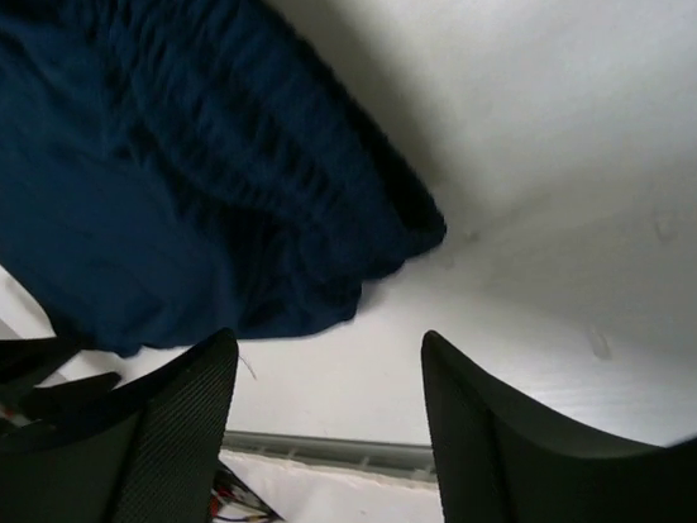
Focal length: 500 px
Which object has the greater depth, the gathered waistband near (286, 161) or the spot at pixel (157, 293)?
the spot at pixel (157, 293)
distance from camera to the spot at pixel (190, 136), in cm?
13.8 cm
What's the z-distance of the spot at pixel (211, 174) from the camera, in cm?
14.3 cm
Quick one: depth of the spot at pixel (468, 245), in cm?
15.3 cm
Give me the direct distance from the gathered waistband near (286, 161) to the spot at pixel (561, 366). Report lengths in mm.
112 mm
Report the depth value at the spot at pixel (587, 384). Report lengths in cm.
16.4 cm
